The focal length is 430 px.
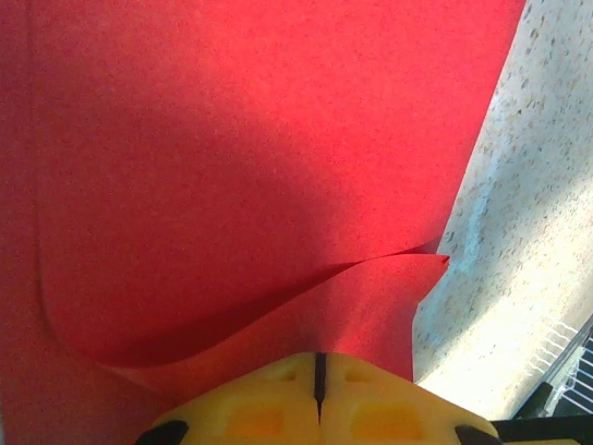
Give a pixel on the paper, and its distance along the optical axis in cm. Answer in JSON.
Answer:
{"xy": [239, 122], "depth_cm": 5.8}

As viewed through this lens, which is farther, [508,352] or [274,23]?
[508,352]

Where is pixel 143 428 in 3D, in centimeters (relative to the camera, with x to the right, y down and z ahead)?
(-2.4, 3.3, 6.8)

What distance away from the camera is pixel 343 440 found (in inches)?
2.27

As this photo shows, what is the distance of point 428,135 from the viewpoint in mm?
90

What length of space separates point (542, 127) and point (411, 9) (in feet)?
0.287

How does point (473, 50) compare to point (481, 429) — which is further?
point (473, 50)

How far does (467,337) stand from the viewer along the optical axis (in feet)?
0.562

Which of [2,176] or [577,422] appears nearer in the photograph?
[2,176]

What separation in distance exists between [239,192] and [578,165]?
7.26 inches

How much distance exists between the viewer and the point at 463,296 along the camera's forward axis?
147mm

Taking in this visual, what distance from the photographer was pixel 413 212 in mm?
99

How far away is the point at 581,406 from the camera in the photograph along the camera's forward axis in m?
0.609

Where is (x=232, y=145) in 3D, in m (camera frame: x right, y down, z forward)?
(-0.009, -0.011, 0.059)

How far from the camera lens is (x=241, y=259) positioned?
6.8cm

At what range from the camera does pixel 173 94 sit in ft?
0.165

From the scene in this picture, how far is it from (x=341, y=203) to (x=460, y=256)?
6.7 centimetres

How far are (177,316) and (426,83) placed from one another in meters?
0.063
